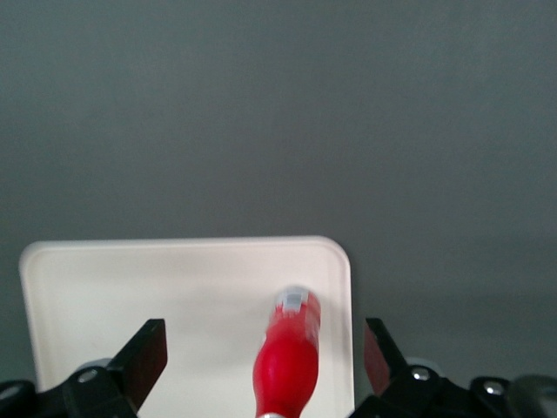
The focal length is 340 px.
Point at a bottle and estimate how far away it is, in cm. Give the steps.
Pixel: (287, 361)
Opposite edges: (259, 351), (318, 353)
Size in pixels = √((318 - 259)² + (353 - 351)²) = 59 px
Actual size ≈ 4.3 cm
Depth = focal length × actual size / size in pixels = 340 × 4.3 / 59 = 24.8 cm
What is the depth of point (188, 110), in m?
0.34
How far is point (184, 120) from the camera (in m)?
0.34
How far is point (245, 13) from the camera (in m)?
0.32
